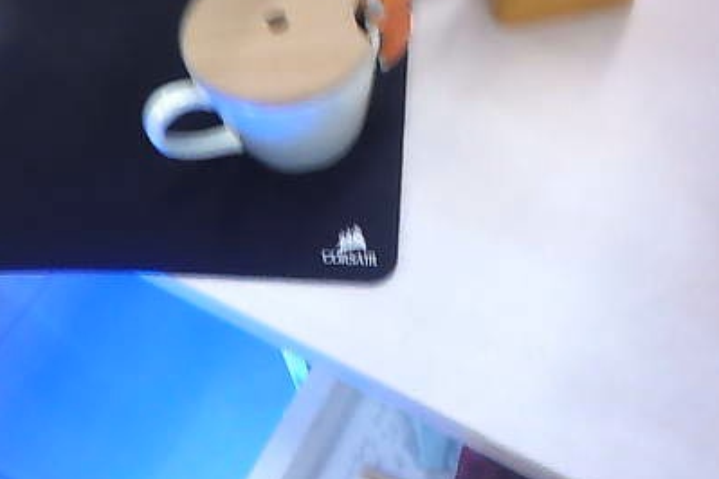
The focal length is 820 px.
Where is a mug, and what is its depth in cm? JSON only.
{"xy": [280, 58], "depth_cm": 41.4}
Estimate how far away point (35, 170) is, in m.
0.510
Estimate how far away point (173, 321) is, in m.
1.293
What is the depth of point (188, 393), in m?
1.224
